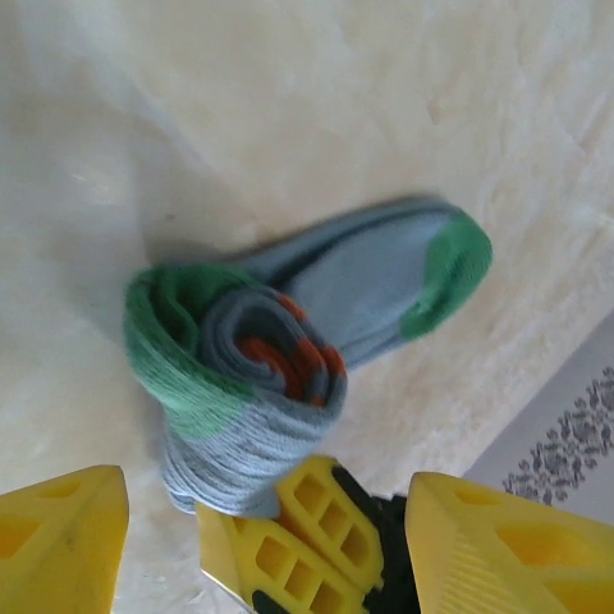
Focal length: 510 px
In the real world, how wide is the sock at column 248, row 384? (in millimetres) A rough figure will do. 48
